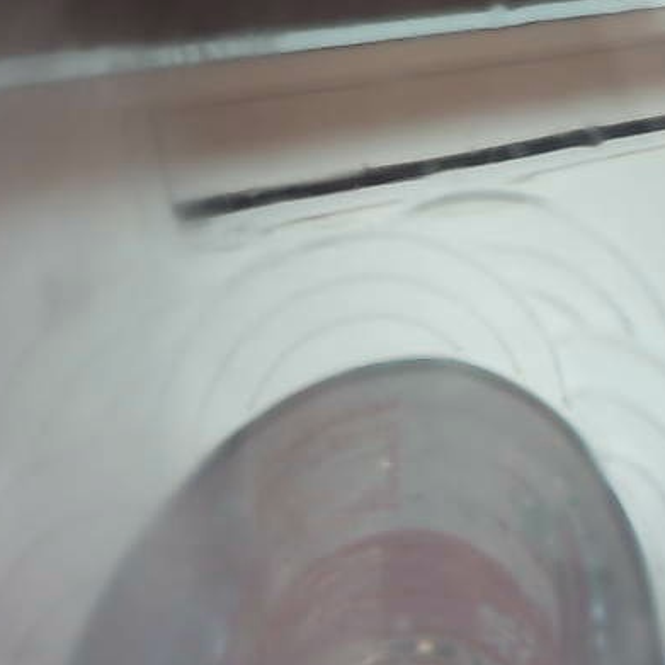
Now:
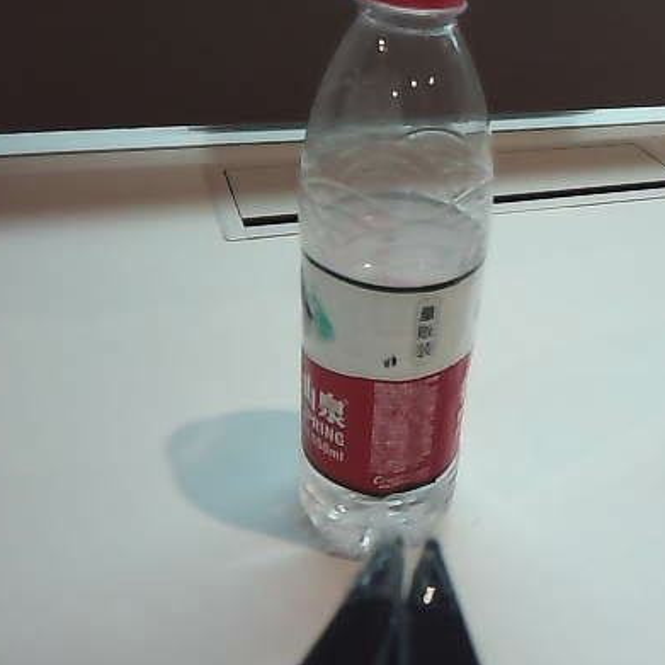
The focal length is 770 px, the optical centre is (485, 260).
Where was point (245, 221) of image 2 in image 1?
[179, 209]
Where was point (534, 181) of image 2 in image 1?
[615, 102]
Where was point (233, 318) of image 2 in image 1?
[138, 424]
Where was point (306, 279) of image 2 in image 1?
out of view
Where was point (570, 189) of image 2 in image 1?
out of view
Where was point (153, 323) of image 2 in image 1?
out of view
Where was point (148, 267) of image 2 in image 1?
[5, 319]
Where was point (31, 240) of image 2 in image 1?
out of view
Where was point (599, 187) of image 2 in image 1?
out of view
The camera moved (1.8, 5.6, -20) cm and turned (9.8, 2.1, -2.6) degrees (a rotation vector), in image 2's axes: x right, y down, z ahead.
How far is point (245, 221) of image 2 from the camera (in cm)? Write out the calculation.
Same point in image 1: (179, 209)
Lens distortion: small
Without the rotation = (179, 209) rotated by (-9.8, -2.1, 2.6) degrees = (145, 327)
Parallax in y = 327 - 221 = 106 px
Pixels from centre = 327 - 260 = 67 px
Depth = (focal length * move down - pixels from centre * move ahead) / parallax = (770 * 5.6 - 67 * (-20)) / 106 = (4312 - (-1340)) / 106 = 5652 / 106 = 53.3 cm
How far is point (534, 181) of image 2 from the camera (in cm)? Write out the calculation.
Same point in image 1: (615, 102)
Lens distortion: small
Without the rotation = (615, 102) rotated by (-9.8, -2.1, 2.6) degrees = (588, 242)
Parallax in y = 242 - 181 = 61 px
Pixels from centre = 242 - 260 = -18 px
Depth = (focal length * move down - pixels from centre * move ahead) / parallax = (770 * 5.6 - (-18) * (-20)) / 61 = (4312 - 360) / 61 = 3952 / 61 = 64.8 cm
